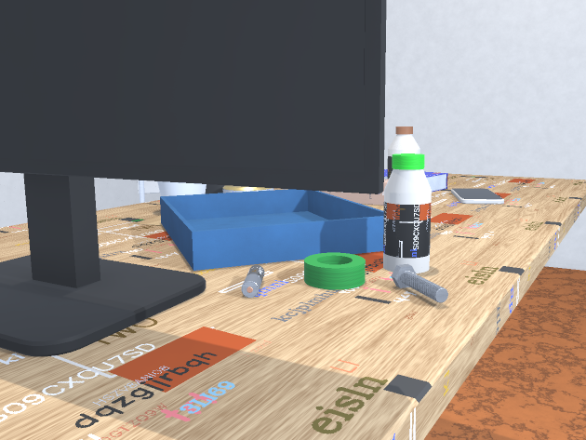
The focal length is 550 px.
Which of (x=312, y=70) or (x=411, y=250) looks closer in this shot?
(x=312, y=70)

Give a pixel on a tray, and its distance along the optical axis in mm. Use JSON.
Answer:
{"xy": [268, 237], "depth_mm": 550}

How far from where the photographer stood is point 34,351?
341mm

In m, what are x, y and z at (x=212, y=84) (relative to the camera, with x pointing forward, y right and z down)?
(0.339, -0.050, -0.085)

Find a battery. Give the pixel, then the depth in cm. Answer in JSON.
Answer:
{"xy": [253, 281], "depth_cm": 44.8}

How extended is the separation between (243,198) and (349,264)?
354 mm

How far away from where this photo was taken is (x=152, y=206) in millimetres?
929

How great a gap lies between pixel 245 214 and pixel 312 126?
19.83 inches

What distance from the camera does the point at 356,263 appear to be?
18.84 inches

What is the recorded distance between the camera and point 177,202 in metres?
0.769

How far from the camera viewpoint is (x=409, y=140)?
3.127 ft

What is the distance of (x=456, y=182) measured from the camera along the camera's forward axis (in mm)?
1208

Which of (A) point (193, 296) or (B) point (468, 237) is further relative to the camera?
(B) point (468, 237)

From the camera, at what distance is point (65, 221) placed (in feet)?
1.446

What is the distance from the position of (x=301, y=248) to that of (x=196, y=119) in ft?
0.806

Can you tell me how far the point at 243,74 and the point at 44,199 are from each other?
22.4 centimetres

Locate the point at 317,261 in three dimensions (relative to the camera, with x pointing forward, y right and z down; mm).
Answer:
(486, 22, 37)

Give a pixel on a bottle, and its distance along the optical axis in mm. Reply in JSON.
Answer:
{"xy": [407, 214], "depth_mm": 504}

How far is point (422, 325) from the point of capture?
1.274 ft

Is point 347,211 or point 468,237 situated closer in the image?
point 468,237
